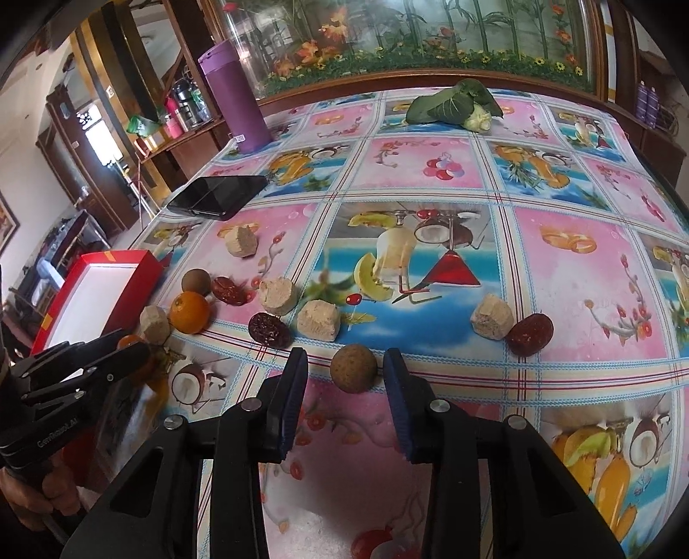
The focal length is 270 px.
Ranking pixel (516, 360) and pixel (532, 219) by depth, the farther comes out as pixel (532, 219).
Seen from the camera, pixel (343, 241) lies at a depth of 19.3 cm.
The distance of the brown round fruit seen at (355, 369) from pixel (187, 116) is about 189.7 cm.
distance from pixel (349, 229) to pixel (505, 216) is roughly 12.2 cm
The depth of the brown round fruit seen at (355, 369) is 11.3 cm.
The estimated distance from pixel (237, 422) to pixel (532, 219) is 22.2 cm.
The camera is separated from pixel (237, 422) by 6.8 cm.
